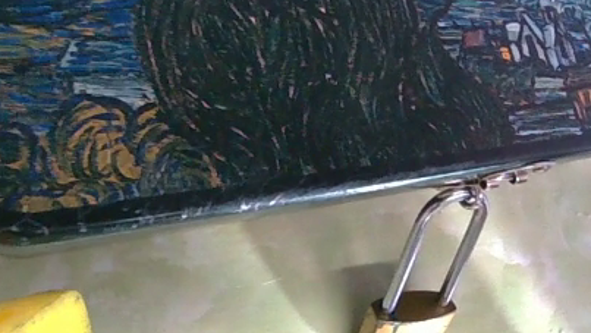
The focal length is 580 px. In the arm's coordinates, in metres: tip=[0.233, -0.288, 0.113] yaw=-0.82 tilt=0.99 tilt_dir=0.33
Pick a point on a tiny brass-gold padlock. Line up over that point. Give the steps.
Tiny brass-gold padlock: at (404, 332)
Where the gripper would land: (204, 301)
Gap right in the picture ≈ 0.058 m
Gap up in the picture ≈ -0.009 m
Picture right, in the arm's axes = (cos(yaw), sin(yaw)) = (cos(-0.82), sin(-0.82)) = (0.682, -0.731)
Picture up, in the arm's axes = (-sin(yaw), cos(yaw)) = (0.731, 0.682)
Move = gap right * picture right + gap up * picture up = 0.058 * (0.682, -0.731) + (-0.009) * (0.731, 0.682) = (0.033, -0.049) m
Target = tip + move = (0.233, -0.288) + (0.033, -0.049) = (0.266, -0.337) m
Length of the move = sqrt(0.033^2 + (-0.049)^2) = 0.059 m
Lined up to begin with (within 0.02 m)? 0.059 >= 0.02, so no
